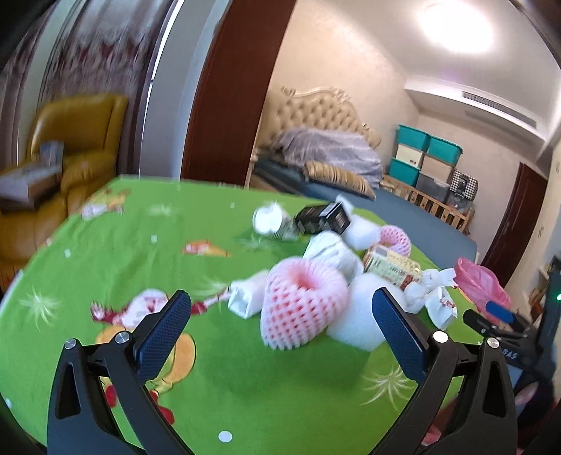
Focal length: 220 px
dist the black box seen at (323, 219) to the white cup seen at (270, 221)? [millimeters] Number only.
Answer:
82
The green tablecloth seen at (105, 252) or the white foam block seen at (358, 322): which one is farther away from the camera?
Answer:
green tablecloth
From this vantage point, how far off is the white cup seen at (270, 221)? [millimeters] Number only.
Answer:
338
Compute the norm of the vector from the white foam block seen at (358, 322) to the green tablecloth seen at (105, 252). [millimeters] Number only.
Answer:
317
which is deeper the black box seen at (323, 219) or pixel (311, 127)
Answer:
pixel (311, 127)
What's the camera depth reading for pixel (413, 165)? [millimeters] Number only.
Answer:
2952
